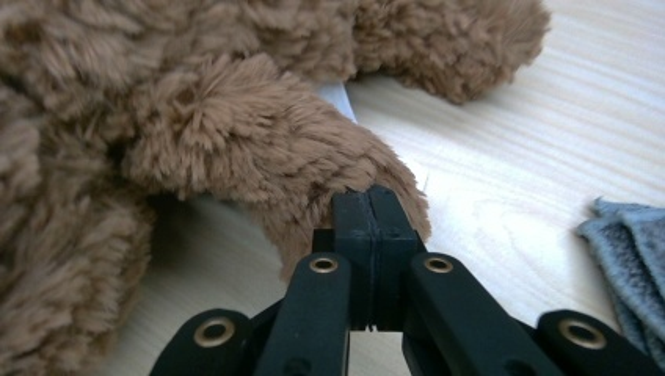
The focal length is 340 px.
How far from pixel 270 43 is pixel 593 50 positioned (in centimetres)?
19.0

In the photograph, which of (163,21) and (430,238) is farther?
(430,238)

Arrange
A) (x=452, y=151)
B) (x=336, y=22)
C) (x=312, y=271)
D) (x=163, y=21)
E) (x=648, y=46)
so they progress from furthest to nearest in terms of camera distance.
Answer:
(x=648, y=46) > (x=452, y=151) > (x=336, y=22) > (x=163, y=21) > (x=312, y=271)

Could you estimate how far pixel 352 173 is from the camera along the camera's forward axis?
9.5 cm

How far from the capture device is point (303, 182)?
0.092 metres

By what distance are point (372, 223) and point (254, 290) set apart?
0.250 ft

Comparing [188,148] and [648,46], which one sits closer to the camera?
[188,148]

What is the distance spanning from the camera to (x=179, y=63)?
100mm

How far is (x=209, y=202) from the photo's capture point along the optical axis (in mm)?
152

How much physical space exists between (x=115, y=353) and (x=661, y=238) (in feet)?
0.688

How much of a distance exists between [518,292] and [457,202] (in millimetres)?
43

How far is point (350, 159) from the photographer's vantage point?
94mm

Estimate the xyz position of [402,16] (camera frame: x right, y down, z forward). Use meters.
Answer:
(0.030, -0.074, 0.146)

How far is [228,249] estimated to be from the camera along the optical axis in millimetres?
143

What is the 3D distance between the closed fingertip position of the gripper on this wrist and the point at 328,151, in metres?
0.028

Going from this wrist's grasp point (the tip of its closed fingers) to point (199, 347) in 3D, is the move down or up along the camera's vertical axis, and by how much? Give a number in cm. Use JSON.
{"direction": "down", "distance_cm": 1.8}

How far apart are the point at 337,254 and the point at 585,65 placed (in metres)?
0.202

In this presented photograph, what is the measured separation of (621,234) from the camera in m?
0.135

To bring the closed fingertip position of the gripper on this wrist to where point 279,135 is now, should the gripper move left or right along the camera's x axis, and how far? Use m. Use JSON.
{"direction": "left", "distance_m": 0.022}

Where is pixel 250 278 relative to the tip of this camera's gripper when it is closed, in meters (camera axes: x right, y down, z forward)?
(-0.042, 0.030, 0.026)

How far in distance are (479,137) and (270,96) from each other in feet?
0.388

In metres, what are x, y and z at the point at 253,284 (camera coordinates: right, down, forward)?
(-0.032, 0.039, 0.137)

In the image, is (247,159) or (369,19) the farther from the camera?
(369,19)

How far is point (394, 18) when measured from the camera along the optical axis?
148 mm

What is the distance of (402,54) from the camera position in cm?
15.9

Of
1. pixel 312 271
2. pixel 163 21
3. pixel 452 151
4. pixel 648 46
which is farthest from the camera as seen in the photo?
pixel 648 46

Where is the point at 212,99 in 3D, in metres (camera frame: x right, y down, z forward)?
(-0.036, -0.027, 0.104)
